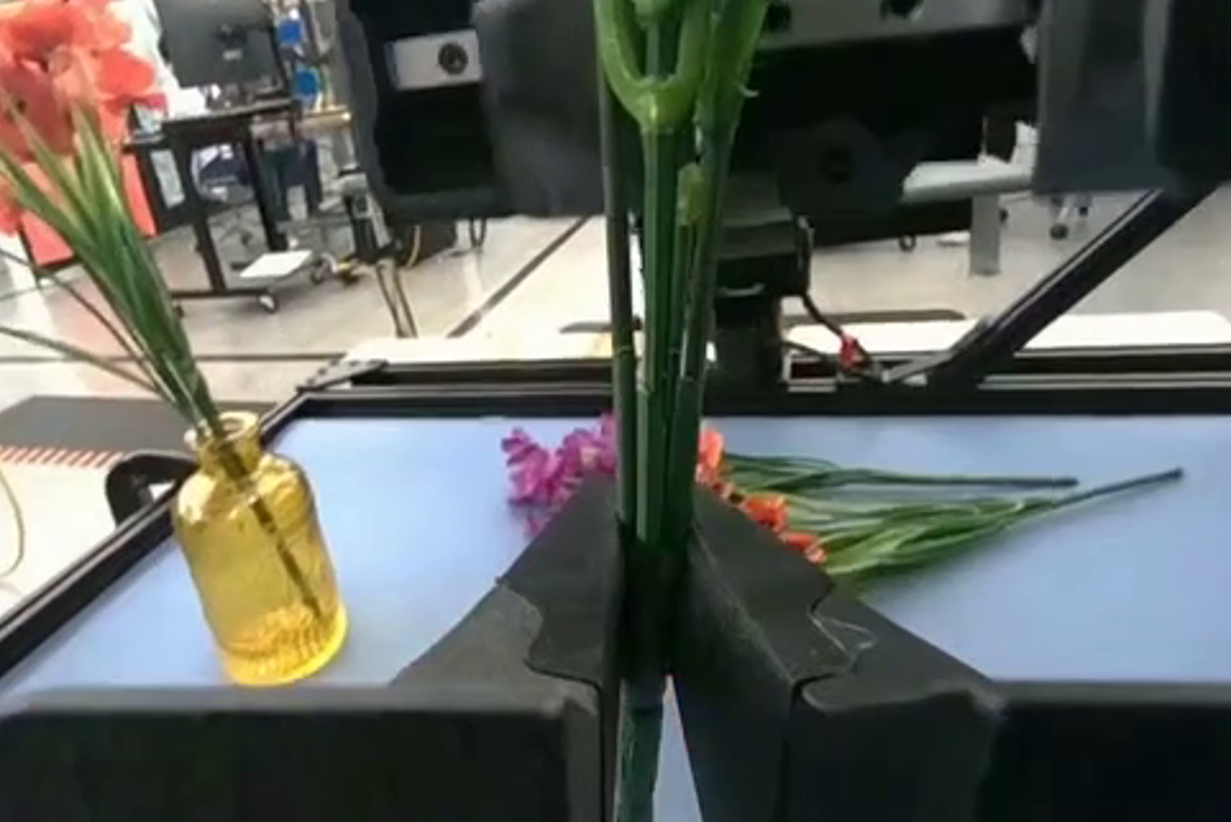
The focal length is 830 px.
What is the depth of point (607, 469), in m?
0.49
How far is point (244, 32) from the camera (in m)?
3.65
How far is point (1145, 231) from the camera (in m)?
0.52
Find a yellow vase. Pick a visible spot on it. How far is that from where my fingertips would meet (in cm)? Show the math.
Where the fingertips would meet: pixel (644, 513), depth ≈ 11.0 cm
Yellow vase: pixel (244, 513), depth ≈ 37.6 cm
Forward = object depth - fingertip depth = 37.6 - 11.0 = 26.6 cm
Right of the fingertips ≈ -15.7 cm
Down from the fingertips ≈ 4.7 cm
Distance = √(forward² + right² + down²) = √(26.6² + (-15.7)² + 4.7²) = 31.2 cm
